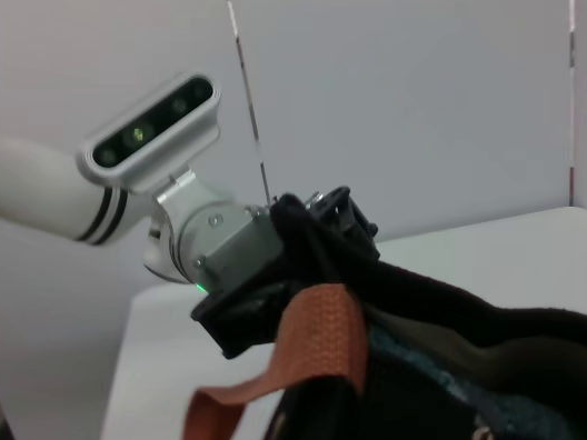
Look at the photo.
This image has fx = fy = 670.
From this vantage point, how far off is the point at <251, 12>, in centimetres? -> 75.4
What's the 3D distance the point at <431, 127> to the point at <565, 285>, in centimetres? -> 25.1
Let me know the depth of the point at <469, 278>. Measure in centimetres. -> 76.4
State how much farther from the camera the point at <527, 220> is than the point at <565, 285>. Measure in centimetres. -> 15.5
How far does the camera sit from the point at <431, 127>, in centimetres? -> 83.8
